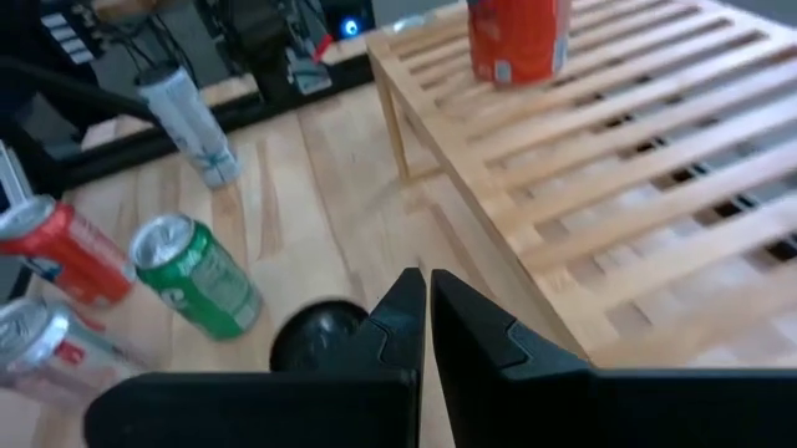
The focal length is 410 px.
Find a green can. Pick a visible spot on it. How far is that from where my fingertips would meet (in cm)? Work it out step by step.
Where the fingertips would meet: pixel (435, 288), depth ≈ 10.9 cm
Green can: pixel (187, 266), depth ≈ 31.2 cm
Forward = object depth - fingertip depth = 31.2 - 10.9 = 20.3 cm
Right of the fingertips ≈ -17.3 cm
Down from the fingertips ≈ 1.8 cm
Straight-line distance = √(forward² + right² + down²) = √(20.3² + (-17.3)² + 1.8²) = 26.7 cm
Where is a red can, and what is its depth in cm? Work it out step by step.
Pixel: (70, 254)
Edges: (47, 280), (85, 220)
Size in pixels = √((85 - 47)² + (280 - 220)²) = 71 px
Real size ≈ 6.7 cm
Distance from the camera = focal length · real size / size in pixels = 410 · 6.7 / 71 = 38.7 cm
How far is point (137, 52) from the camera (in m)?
1.582
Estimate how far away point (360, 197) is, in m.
0.486
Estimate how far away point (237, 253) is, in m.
0.464
